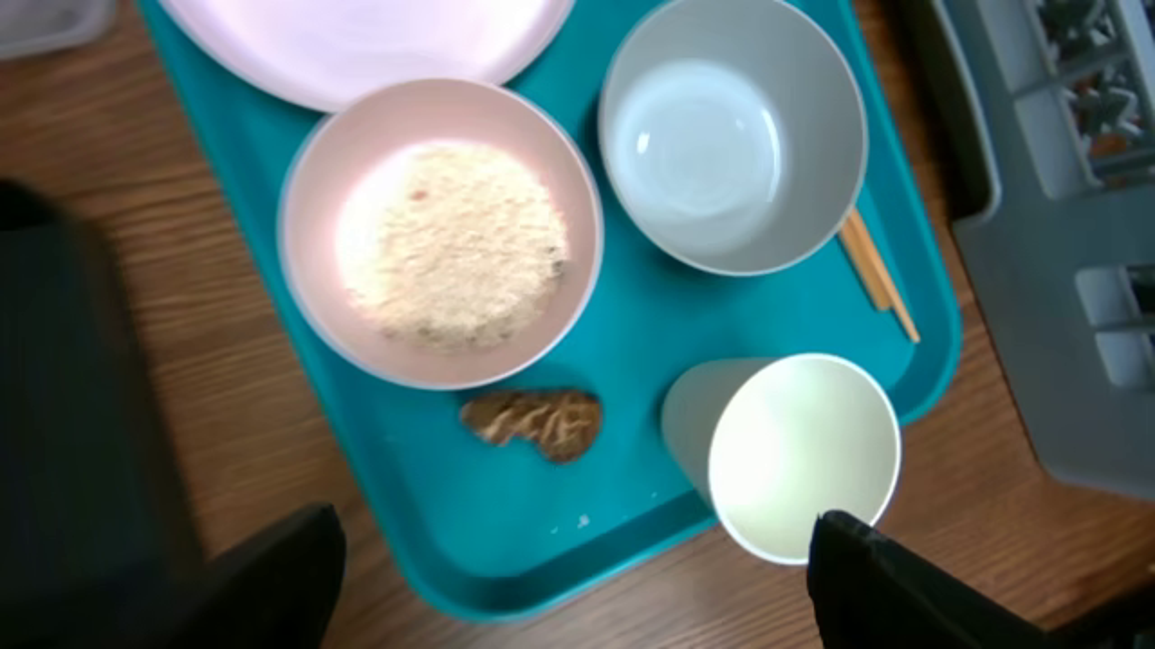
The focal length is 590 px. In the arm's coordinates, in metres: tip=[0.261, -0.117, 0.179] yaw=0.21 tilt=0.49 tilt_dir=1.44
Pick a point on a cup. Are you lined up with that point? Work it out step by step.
Cup: pixel (780, 426)
Where the gripper would land: (510, 406)
Offset right in the picture ≈ 0.113 m
Offset up in the picture ≈ -0.008 m
Picture right, in the arm's axes = (cos(yaw), sin(yaw)) = (cos(0.21), sin(0.21)) = (0.978, 0.208)
Picture up, in the arm's axes = (-sin(yaw), cos(yaw)) = (-0.208, 0.978)
Move = offset right · picture right + offset up · picture up = 0.113 · (0.978, 0.208) + (-0.008) · (-0.208, 0.978) = (0.112, 0.016) m
Target = tip + move = (0.261, -0.117) + (0.112, 0.016) = (0.373, -0.101) m
Length of the move = √(0.112² + 0.016²) = 0.113 m
Lined up (within 0.02 m)? 0.113 ≥ 0.02, so no
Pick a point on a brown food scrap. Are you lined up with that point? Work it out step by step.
Brown food scrap: pixel (551, 417)
Where the gripper would land: (510, 406)
Offset right in the picture ≈ 0.017 m
Offset up in the picture ≈ -0.005 m
Picture right, in the arm's axes = (cos(yaw), sin(yaw)) = (cos(0.21), sin(0.21)) = (0.978, 0.208)
Picture up, in the arm's axes = (-sin(yaw), cos(yaw)) = (-0.208, 0.978)
Move = offset right · picture right + offset up · picture up = 0.017 · (0.978, 0.208) + (-0.005) · (-0.208, 0.978) = (0.018, -0.001) m
Target = tip + move = (0.261, -0.117) + (0.018, -0.001) = (0.279, -0.118) m
Length of the move = √(0.018² + (-0.001)²) = 0.018 m
Lined up (within 0.02 m)? 0.018 < 0.02, so yes
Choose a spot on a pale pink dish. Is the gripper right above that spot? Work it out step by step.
Pale pink dish: pixel (415, 114)
Where the gripper would land: (510, 406)
Offset right in the picture ≈ -0.040 m
Offset up in the picture ≈ 0.120 m
Picture right, in the arm's axes = (cos(yaw), sin(yaw)) = (cos(0.21), sin(0.21)) = (0.978, 0.208)
Picture up, in the arm's axes = (-sin(yaw), cos(yaw)) = (-0.208, 0.978)
Move = offset right · picture right + offset up · picture up = -0.040 · (0.978, 0.208) + 0.120 · (-0.208, 0.978) = (-0.064, 0.109) m
Target = tip + move = (0.261, -0.117) + (-0.064, 0.109) = (0.197, -0.008) m
Length of the move = √((-0.064)² + 0.109²) = 0.126 m
Lined up (within 0.02 m)? 0.126 ≥ 0.02, so no
